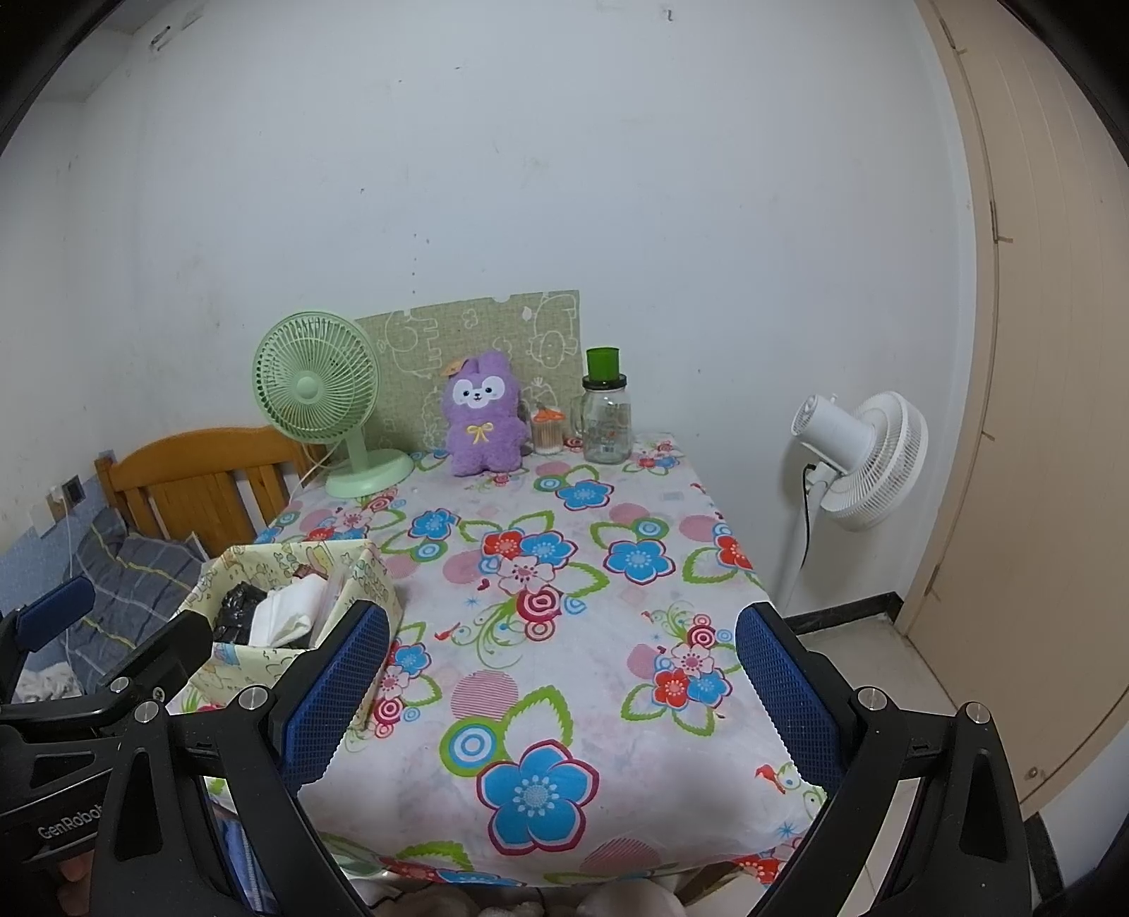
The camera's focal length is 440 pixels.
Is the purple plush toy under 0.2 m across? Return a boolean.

True

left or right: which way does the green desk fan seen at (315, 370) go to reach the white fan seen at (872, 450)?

Right

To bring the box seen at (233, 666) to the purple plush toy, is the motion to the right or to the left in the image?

Right

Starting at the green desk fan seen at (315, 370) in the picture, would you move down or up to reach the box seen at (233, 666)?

Down

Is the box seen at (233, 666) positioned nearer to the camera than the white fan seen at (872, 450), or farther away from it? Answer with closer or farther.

Closer

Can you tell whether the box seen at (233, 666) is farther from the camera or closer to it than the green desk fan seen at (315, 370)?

Closer

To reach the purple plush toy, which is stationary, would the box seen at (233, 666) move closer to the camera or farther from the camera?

Farther

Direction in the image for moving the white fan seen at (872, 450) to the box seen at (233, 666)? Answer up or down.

Down

